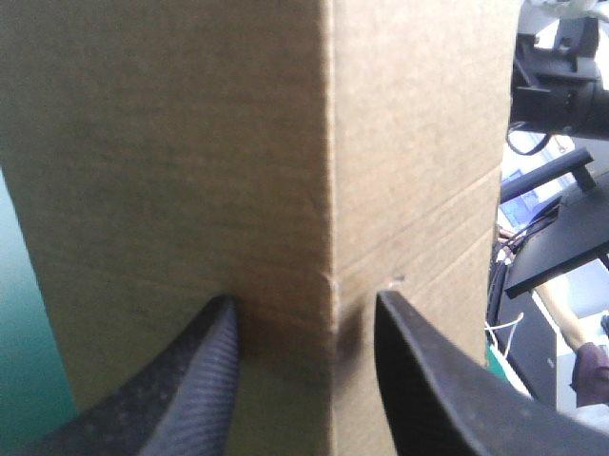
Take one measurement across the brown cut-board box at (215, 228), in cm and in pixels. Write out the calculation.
True span: about 17.9 cm
Edges: (22, 228), (491, 228)
Span in the image = 491 - 22 = 469 px
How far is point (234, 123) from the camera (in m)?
0.103
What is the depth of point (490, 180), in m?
0.195
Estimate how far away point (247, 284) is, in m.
0.115
